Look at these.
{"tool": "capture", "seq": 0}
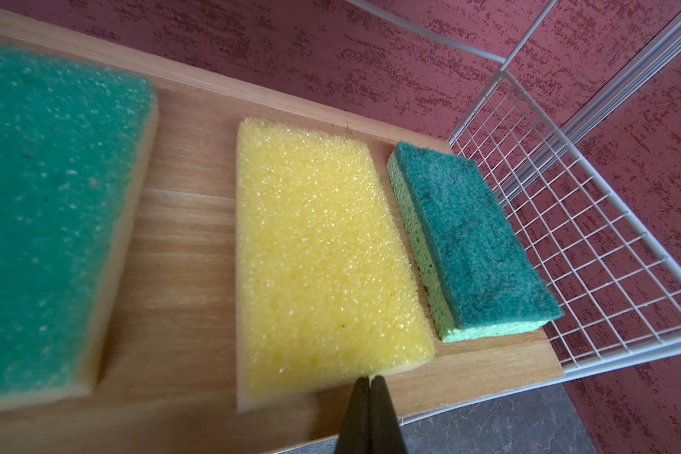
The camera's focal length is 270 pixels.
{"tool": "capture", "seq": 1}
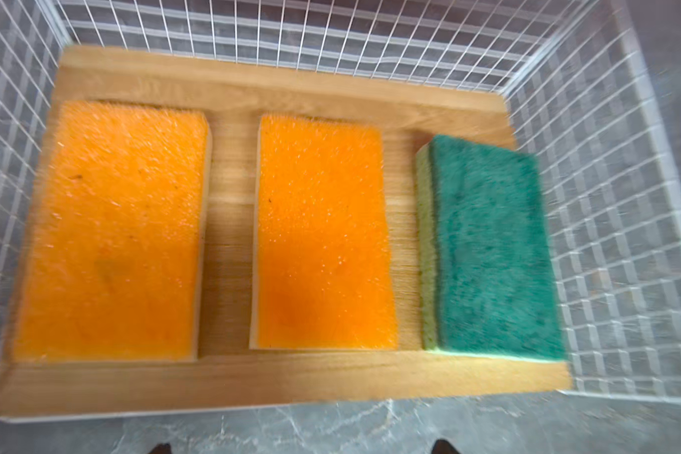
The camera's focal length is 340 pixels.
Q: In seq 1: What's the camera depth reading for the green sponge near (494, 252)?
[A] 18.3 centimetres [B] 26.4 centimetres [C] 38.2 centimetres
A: A
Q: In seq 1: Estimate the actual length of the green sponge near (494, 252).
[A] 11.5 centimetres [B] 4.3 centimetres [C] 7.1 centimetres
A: A
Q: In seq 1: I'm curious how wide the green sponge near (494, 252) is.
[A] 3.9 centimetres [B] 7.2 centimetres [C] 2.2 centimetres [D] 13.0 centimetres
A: B
